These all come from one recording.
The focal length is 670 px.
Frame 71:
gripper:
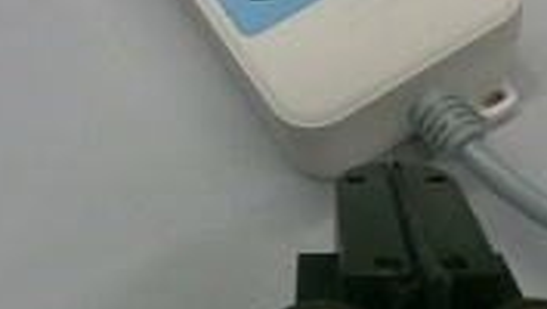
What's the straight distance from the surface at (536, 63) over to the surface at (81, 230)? 0.135 m.
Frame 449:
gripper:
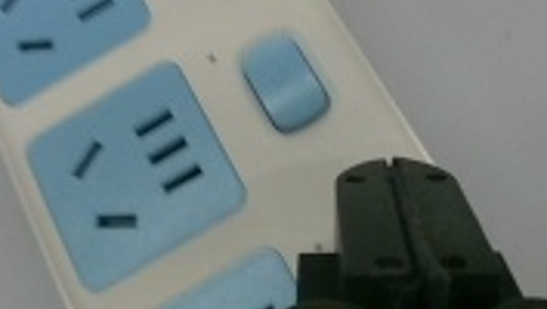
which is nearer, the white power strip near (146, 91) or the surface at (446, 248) The surface at (446, 248).
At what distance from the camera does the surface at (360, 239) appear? 0.082 m.
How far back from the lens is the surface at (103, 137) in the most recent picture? 0.132 m.
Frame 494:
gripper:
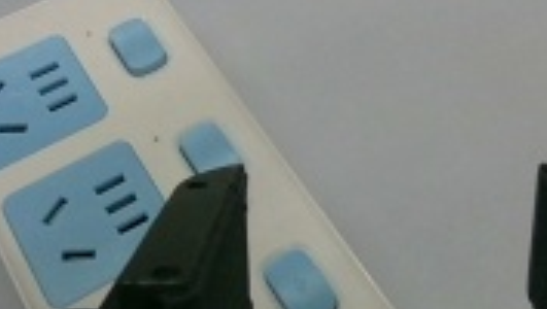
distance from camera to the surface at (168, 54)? 0.194 m.
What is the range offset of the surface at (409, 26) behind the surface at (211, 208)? 0.145 m.
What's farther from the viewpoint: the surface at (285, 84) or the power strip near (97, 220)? The surface at (285, 84).
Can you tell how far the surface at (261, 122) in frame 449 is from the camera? 0.125 m.
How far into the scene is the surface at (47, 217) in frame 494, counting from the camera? 0.169 m.
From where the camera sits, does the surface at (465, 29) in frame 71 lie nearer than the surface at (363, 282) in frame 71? No.
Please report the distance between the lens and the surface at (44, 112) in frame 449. 0.137 m.
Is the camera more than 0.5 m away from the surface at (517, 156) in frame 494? No.
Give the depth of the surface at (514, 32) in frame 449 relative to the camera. 0.151 m.
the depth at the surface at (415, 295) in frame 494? 0.185 m.
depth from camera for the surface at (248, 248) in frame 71 0.176 m.
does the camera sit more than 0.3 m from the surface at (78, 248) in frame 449 No.
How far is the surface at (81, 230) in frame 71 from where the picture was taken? 0.190 m.
